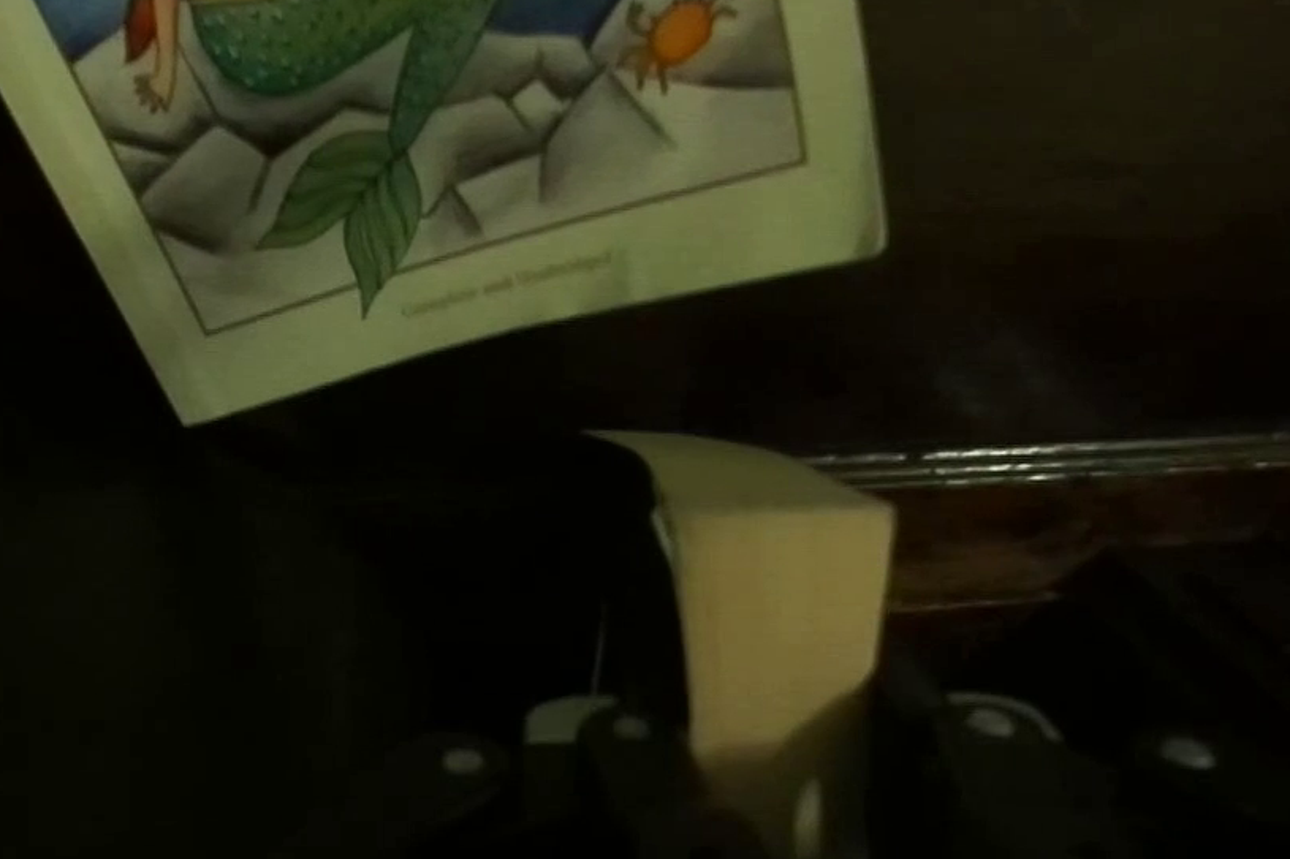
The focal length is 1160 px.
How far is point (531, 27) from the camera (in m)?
0.17
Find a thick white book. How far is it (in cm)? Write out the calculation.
Pixel: (390, 160)
Edge pixels: (56, 191), (879, 191)
Apparent size = 879 − 56 = 823 px
Physical size ≈ 12.9 cm
Distance = focal length × physical size / apparent size = 1160 × 12.9 / 823 = 18.2 cm
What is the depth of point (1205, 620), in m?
0.24
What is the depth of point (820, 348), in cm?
23.3
